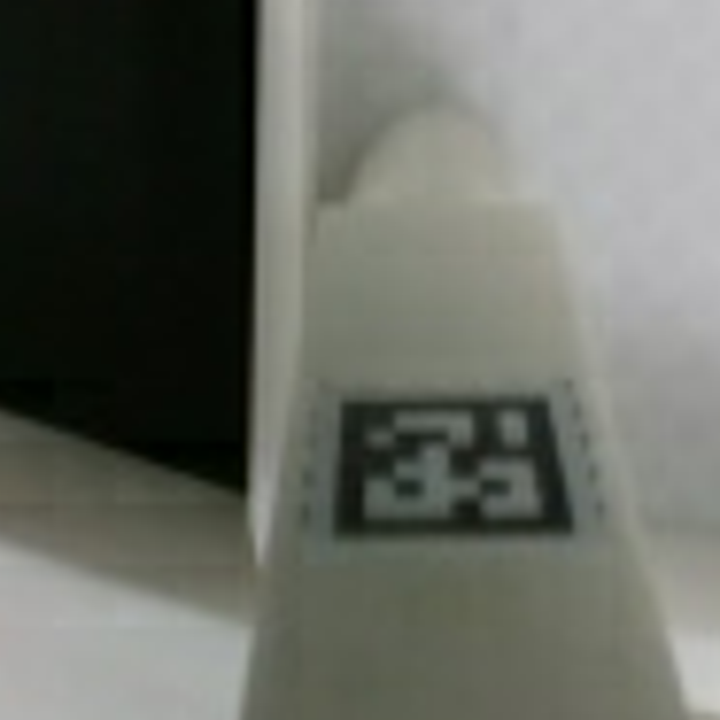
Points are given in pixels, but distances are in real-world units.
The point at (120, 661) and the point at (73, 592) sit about 0.3 inches from each other.
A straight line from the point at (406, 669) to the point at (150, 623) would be 3.9 inches long.
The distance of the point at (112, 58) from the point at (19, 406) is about 1.4 inches.
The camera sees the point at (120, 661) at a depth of 7.0 inches.
